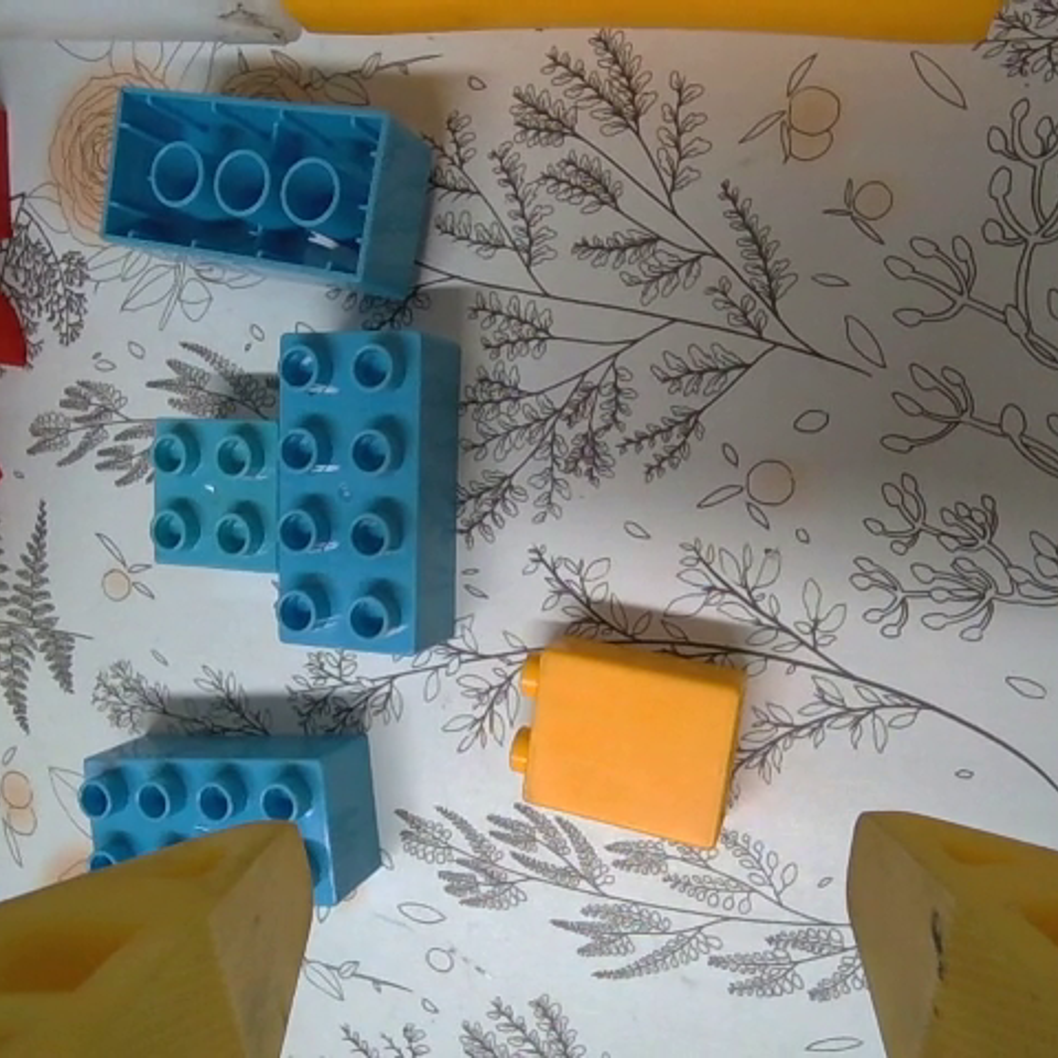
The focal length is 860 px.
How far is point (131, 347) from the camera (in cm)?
20.7
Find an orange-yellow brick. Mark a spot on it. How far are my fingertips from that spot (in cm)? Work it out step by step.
Where the fingertips would meet: pixel (579, 856), depth ~ 9.3 cm
Orange-yellow brick: pixel (629, 739), depth ~ 16.1 cm
Ahead = object depth - fingertip depth = 16.1 - 9.3 = 6.8 cm
Right of the fingertips ~ 1.0 cm
Down from the fingertips ~ 0.4 cm
Total distance = sqrt(ahead**2 + right**2 + down**2) = sqrt(6.8**2 + 1.0**2 + 0.4**2) = 6.9 cm
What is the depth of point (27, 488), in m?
0.22
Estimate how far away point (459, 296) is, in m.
0.18
